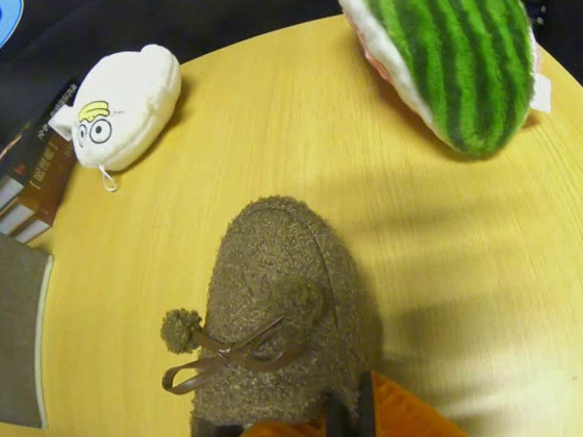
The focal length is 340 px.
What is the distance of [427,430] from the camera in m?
0.081

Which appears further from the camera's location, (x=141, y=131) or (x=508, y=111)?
(x=141, y=131)

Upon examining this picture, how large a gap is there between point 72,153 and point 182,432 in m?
0.530

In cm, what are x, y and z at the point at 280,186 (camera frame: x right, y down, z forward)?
(-1.0, -3.1, 28.7)

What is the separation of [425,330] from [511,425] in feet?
0.296

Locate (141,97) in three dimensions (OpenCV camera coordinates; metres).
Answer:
(-0.182, -0.162, 0.350)

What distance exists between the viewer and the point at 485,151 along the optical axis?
0.699ft

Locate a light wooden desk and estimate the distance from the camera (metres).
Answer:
(565, 291), 0.155 metres

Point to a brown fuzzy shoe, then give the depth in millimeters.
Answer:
[280, 313], 132 millimeters

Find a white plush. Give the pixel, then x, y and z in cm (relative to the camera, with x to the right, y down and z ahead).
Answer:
(124,110), at (-20.0, -14.4, 34.7)

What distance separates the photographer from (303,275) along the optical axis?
14.7 cm

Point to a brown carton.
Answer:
(20, 177)

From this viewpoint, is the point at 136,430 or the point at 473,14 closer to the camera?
the point at 473,14

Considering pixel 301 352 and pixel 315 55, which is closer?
pixel 301 352

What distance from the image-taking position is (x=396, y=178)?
246 millimetres

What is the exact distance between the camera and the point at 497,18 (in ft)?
0.534

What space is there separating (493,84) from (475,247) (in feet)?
0.421

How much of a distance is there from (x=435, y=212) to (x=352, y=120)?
134 millimetres

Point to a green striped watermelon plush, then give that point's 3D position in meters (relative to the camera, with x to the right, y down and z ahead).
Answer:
(456,47), at (0.101, -0.133, 0.179)

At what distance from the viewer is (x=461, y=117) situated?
202 mm

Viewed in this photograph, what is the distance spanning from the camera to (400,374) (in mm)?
176

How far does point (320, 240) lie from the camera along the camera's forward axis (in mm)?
165
